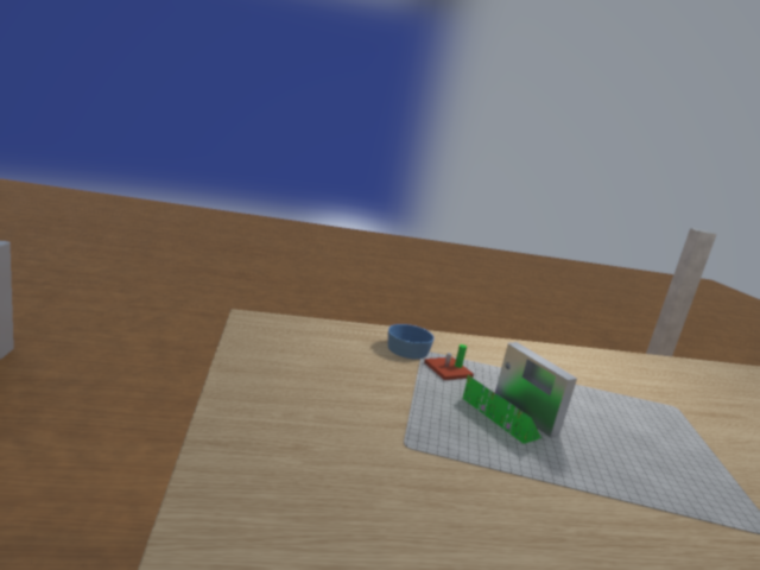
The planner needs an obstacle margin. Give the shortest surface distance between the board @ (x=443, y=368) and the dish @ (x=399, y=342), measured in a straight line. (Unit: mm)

approximately 14 mm

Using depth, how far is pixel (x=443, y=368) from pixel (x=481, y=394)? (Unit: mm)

approximately 128 mm

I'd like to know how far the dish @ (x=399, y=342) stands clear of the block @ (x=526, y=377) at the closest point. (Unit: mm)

approximately 156 mm

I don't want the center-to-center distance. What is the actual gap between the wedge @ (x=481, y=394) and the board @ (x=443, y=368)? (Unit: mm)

approximately 56 mm

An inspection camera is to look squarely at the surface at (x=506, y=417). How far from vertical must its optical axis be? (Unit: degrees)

approximately 90°

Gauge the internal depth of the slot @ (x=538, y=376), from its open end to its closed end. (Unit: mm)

approximately 19 mm

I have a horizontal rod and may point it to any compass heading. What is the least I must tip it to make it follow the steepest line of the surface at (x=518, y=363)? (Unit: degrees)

approximately 89°

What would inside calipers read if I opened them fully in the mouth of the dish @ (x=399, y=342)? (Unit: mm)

approximately 88 mm

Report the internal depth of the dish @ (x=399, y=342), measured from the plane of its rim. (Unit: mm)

approximately 34 mm

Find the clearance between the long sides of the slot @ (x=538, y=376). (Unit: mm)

approximately 34 mm

